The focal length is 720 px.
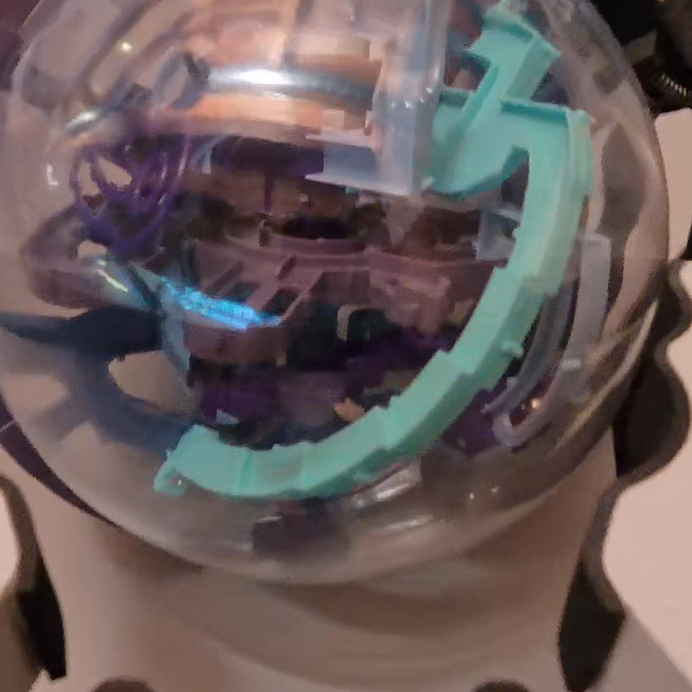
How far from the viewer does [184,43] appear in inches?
4.61

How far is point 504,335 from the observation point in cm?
11.6

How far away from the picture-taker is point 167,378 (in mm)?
122

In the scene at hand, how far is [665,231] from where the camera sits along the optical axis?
0.460 ft

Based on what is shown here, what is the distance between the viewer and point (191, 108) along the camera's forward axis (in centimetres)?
11.6

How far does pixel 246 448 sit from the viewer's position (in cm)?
12.2

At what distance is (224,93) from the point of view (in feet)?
0.380

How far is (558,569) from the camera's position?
223 millimetres
